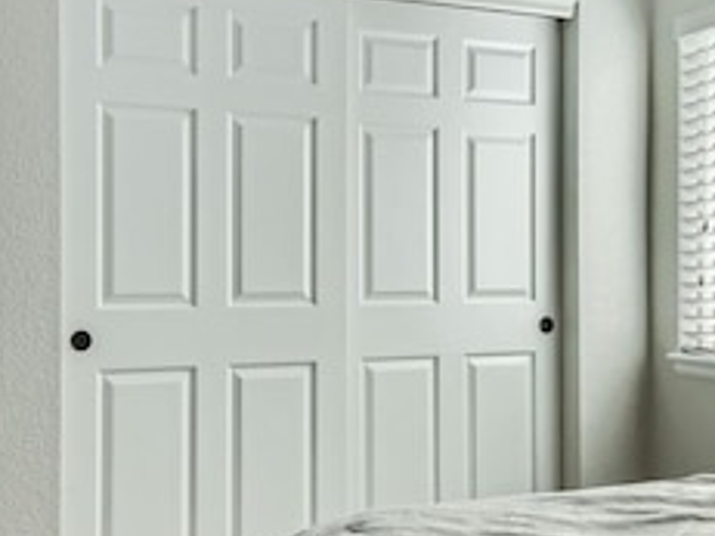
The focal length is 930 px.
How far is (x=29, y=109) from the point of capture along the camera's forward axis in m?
2.58

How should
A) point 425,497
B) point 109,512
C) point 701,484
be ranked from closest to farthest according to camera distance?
point 701,484 < point 109,512 < point 425,497

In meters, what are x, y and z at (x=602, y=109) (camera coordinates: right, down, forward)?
(0.90, -0.59, 3.58)

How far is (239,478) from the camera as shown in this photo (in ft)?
9.67

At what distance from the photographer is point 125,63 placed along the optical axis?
9.10 ft

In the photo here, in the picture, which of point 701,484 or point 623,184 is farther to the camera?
point 623,184

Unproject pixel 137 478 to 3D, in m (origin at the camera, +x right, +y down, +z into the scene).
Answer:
(-0.68, 0.65, 2.79)

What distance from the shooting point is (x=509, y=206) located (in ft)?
11.4

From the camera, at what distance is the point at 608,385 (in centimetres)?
359

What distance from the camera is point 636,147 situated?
12.0 ft

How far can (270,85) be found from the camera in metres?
2.99

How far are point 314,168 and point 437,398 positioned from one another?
36.8 inches

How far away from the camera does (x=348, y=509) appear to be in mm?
3122

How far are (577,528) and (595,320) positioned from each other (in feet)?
6.93

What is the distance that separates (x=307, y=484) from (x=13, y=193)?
133cm

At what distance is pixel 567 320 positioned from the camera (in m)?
3.56

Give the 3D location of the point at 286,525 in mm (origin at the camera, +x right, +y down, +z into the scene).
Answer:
(-243, 840, 3014)

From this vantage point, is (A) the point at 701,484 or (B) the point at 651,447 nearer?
(A) the point at 701,484

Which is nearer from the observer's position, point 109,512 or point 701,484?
point 701,484

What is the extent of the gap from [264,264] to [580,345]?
1.28 meters

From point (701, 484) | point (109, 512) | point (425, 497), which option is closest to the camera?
point (701, 484)

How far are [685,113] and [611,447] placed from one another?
127 cm

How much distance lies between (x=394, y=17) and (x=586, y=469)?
5.90 feet
